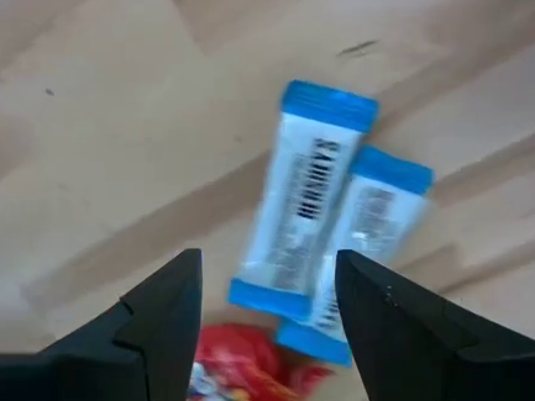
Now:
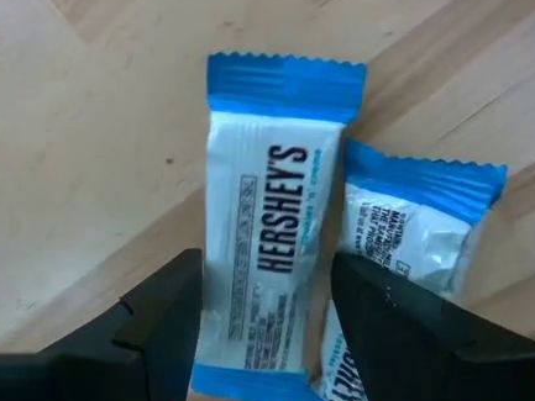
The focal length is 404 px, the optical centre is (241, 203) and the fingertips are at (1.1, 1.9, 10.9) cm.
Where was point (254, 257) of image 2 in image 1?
[296, 207]
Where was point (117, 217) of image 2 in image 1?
[199, 171]
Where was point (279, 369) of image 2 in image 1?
[295, 288]
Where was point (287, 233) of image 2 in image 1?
[317, 194]
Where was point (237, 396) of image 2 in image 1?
[258, 309]
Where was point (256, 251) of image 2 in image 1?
[297, 202]
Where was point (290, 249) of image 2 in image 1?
[319, 204]
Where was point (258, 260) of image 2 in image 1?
[298, 209]
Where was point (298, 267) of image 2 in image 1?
[323, 216]
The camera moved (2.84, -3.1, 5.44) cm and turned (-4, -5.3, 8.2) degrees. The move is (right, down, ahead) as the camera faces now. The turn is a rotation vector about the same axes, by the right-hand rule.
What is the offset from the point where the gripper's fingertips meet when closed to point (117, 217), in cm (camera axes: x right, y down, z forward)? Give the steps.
Match in image 1: (199, 171)
Lens distortion: small
Without the rotation = (199, 171) rotated by (4, 5.3, -8.2) degrees = (230, 146)
Shift in x = 230 − 117 = 113 px
Pixels from centre = 230 − 241 = -11 px
Depth = (focal length × move right − pixels from centre × move ahead) / shift = (404 × 2.84 − (-11) × 5.44) / 113 = (1147.36 − (-59.84)) / 113 = 1207.2 / 113 = 10.7 cm
Right of the camera = (x − centre x) × depth / focal length = (117 − 241) × 10.7 / 404 = -3.3 cm
Down from the camera = (y − centre y) × depth / focal length = (217 − 203) × 10.7 / 404 = 0.4 cm
Offset = (right, down, depth) − fingertips = (-3.3, 0.4, 10.7) − (1.1, 1.9, 10.9) = (-4.4, -1.5, -0.2) cm
Would the fingertips close on that exact spot? maybe
